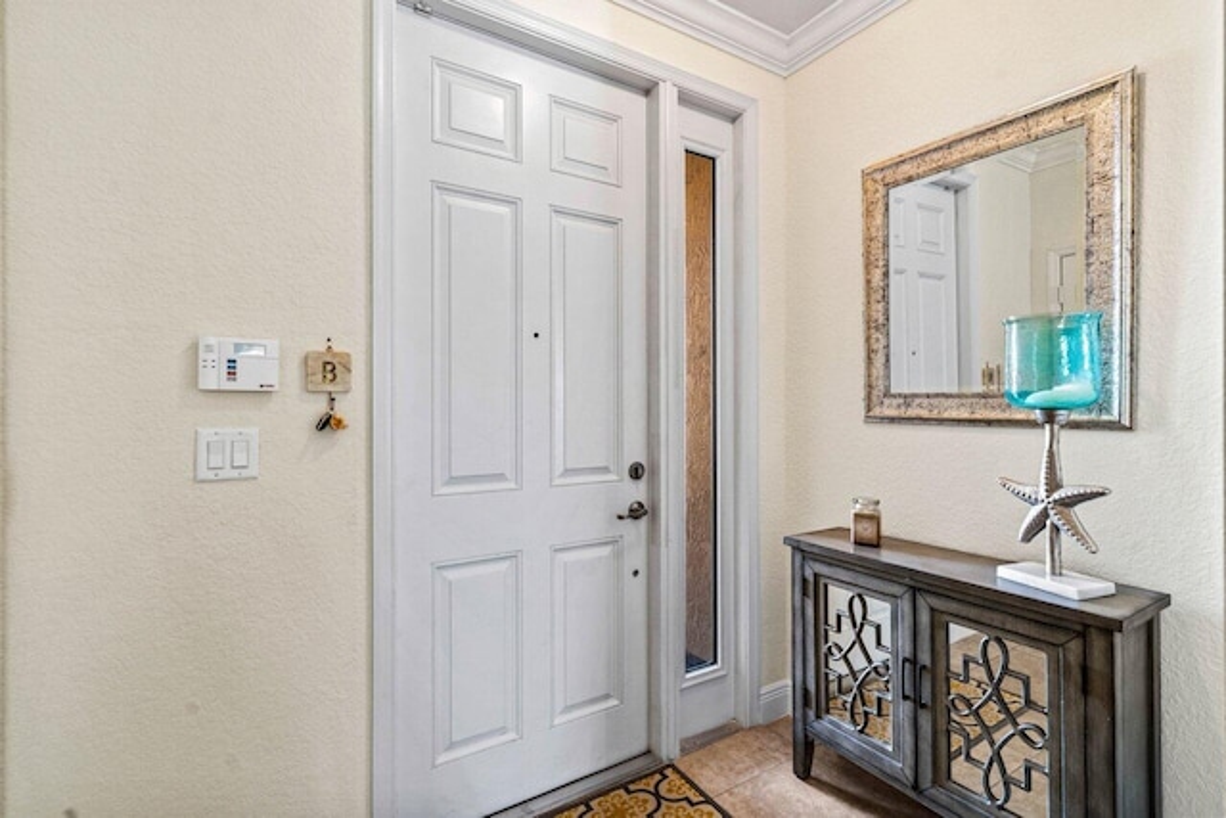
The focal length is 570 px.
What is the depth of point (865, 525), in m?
1.73
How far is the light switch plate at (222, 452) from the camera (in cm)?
126.4
